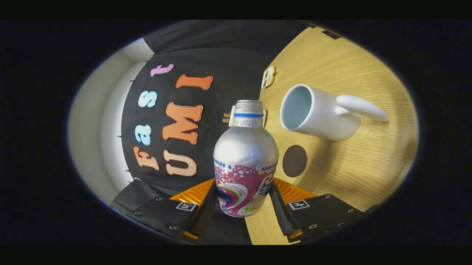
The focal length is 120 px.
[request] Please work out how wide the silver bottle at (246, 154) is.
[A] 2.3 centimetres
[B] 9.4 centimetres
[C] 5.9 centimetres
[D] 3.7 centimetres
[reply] C
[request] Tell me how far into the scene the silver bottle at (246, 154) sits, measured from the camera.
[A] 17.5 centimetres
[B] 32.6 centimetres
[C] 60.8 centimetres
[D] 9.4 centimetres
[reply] D
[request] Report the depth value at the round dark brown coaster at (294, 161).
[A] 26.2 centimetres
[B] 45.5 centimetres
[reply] A
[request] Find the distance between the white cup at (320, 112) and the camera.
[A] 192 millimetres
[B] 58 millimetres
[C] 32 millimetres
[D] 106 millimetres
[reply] D
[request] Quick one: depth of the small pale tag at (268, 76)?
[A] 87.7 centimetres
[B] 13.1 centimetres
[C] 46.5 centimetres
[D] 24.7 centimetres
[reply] C
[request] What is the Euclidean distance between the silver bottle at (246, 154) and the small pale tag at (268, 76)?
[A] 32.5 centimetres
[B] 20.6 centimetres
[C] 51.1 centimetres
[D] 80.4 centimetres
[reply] C
